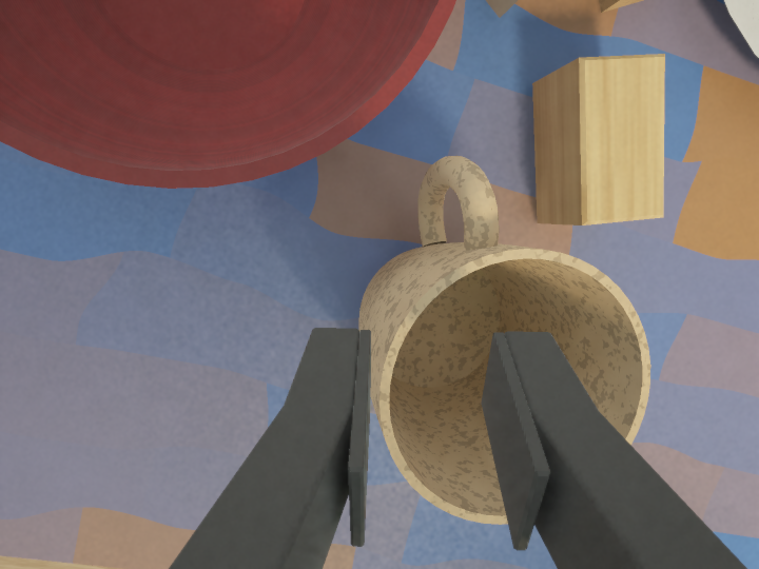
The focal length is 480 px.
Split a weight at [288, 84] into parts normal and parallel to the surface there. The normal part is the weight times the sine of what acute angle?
47 deg
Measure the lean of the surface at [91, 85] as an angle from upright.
44 deg
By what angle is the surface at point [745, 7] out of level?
18 deg
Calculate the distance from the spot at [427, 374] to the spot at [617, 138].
12.4cm
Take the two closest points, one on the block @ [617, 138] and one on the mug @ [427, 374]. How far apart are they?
2.8cm
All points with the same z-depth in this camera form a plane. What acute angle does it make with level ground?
13 deg
